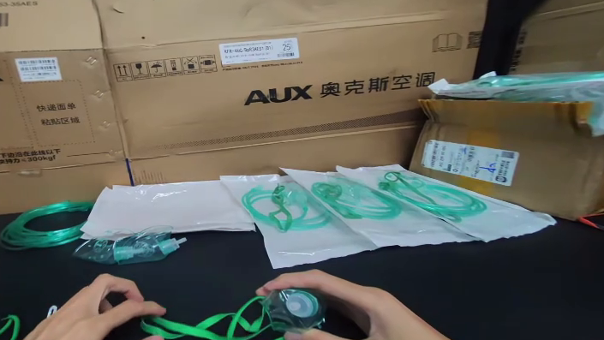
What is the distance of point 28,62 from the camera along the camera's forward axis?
0.944 feet

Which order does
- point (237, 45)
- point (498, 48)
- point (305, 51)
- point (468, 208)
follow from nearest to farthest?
point (237, 45) < point (305, 51) < point (468, 208) < point (498, 48)

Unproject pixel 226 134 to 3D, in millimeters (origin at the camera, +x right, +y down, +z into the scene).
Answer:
(-133, -86, 487)

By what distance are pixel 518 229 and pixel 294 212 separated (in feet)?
0.925

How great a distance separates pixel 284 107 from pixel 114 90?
31.5cm

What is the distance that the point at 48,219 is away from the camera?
15.15 inches

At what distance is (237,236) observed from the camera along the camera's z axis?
41.5 centimetres

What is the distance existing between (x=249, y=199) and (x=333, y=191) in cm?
15.4

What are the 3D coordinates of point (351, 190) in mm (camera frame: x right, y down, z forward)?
(79, 45, 563)

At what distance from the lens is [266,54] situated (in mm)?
460

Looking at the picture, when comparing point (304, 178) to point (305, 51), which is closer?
point (305, 51)

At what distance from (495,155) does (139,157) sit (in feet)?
1.969

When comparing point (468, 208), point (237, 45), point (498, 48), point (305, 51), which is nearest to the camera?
point (237, 45)

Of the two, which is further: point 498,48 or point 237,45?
point 498,48

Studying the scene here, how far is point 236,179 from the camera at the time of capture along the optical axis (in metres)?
0.539

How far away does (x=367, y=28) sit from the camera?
521mm

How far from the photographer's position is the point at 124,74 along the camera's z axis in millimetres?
373

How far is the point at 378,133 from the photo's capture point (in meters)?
0.649

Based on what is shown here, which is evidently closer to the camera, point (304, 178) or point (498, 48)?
point (304, 178)

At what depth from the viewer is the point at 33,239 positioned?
12.56 inches

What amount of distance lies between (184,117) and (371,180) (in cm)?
39.1

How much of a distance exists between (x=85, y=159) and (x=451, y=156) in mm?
675

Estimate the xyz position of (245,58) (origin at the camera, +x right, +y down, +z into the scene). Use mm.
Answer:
(-89, -257, 444)
